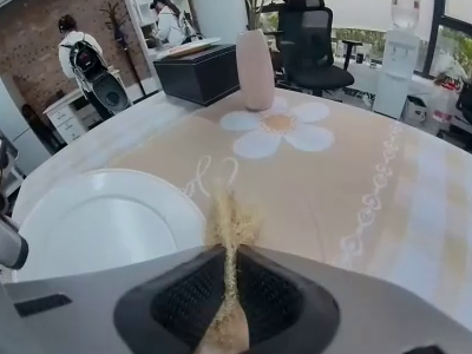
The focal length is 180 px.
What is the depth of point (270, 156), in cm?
20.8
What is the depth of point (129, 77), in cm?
251.4
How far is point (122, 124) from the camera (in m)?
0.37
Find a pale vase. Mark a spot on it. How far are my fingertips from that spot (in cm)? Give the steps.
Where the fingertips would meet: at (222, 242), depth ≈ 10.7 cm
Pale vase: at (253, 53), depth ≈ 23.6 cm
Forward = object depth - fingertip depth = 23.6 - 10.7 = 12.9 cm
Right of the fingertips ≈ 3.5 cm
Down from the fingertips ≈ -20.6 cm
Total distance = √(forward² + right² + down²) = √(12.9² + 3.5² + (-20.6)²) = 24.6 cm
